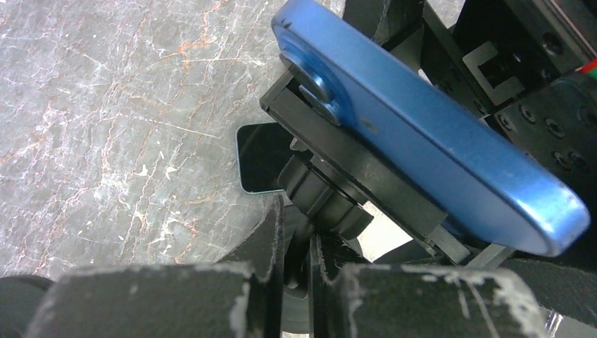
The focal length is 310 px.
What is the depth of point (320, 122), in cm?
9.4
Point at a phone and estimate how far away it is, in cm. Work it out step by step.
Location: (264, 139)
Edge pixels: (263, 123), (268, 191)
Span in pixels = √((268 - 263)² + (191 - 123)²) = 68 px
Real span ≈ 6.9 cm
Distance = focal length · real span / span in pixels = 310 · 6.9 / 68 = 31.5 cm
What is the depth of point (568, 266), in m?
0.073
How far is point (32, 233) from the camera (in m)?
0.268
